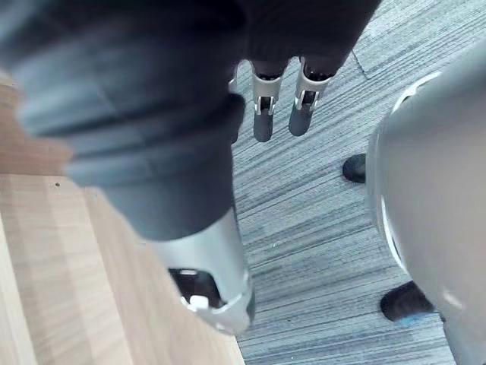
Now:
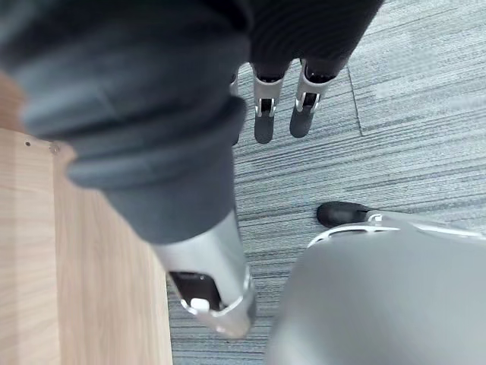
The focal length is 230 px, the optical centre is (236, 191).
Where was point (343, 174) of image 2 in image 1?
[359, 123]
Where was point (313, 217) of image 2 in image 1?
[340, 175]
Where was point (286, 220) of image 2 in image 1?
[313, 186]
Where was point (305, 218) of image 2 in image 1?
[332, 179]
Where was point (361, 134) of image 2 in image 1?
[366, 78]
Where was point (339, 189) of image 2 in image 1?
[359, 140]
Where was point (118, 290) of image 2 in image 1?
[171, 296]
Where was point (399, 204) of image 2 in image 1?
hidden
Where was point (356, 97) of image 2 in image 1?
hidden
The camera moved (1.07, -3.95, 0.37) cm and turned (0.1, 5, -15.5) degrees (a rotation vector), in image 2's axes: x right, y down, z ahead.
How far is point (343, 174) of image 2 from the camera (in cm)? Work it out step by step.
Same point in image 1: (359, 123)
Lens distortion: small
With the camera's turn undone = (359, 123) rotated by (-0.1, -5, 15.5) degrees = (347, 158)
Shift in y = 158 - 174 = -16 px
Pixels from centre = 158 - 191 = -33 px
Depth = (focal length * move down - pixels from centre * move ahead) / shift = (230 * (-3.95) - (-33) * 0.37) / (-16) = (-908.5 - (-12.21)) / (-16) = -896.29 / (-16) = 56.0 cm
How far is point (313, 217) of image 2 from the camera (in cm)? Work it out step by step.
Same point in image 1: (340, 175)
Lens distortion: small
With the camera's turn undone = (340, 175) rotated by (-0.1, -5, 15.5) degrees = (317, 201)
Shift in y = 201 - 217 = -16 px
Pixels from centre = 201 - 191 = 10 px
Depth = (focal length * move down - pixels from centre * move ahead) / shift = (230 * (-3.95) - 10 * 0.37) / (-16) = (-908.5 - 3.7) / (-16) = -912.2 / (-16) = 57.0 cm
